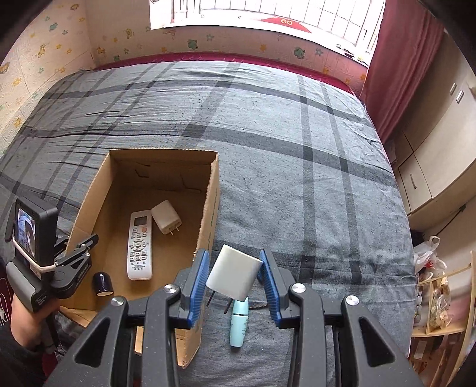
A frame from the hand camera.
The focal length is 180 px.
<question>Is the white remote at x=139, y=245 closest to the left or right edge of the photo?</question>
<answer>left</answer>
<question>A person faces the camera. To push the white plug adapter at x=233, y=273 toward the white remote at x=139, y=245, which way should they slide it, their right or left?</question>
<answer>right</answer>
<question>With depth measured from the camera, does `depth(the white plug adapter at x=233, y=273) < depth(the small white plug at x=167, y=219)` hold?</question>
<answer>yes</answer>
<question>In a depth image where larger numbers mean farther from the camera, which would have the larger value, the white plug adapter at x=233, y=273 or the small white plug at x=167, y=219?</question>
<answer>the small white plug</answer>
